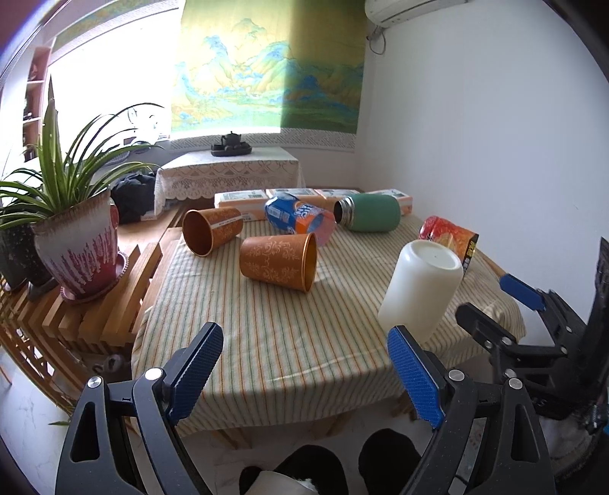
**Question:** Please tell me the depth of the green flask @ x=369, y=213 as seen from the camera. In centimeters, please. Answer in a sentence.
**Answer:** It's roughly 42.1 centimetres from the lens.

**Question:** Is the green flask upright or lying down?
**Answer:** The green flask is lying on its side.

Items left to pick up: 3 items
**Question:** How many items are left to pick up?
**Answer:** There are 3 items left to pick up.

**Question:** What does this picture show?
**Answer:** A table with a striped cloth holds cups, bottles and other items, with black and blue gripper jaws in front and a potted plant to the left.

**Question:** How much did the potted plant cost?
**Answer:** Can't tell from the photo.

